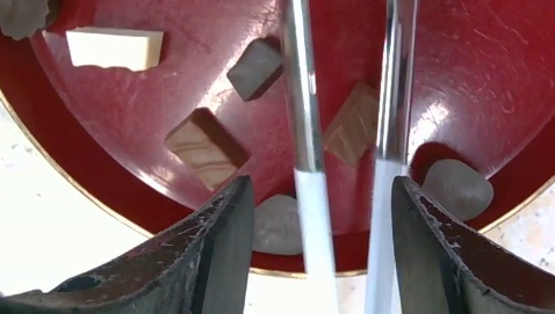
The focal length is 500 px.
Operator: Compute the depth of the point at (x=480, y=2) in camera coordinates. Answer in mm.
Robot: That's 220 mm.
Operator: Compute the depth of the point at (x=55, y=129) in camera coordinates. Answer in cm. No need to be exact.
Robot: Close to 24 cm.
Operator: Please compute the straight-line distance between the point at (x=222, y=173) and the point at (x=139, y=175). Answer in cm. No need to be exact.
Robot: About 5 cm.
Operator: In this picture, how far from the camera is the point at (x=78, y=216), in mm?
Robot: 274 mm or so.
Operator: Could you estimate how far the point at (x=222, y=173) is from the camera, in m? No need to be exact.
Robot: The camera is 0.24 m from the point at (x=222, y=173).
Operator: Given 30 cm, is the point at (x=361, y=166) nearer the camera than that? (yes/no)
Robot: Yes.
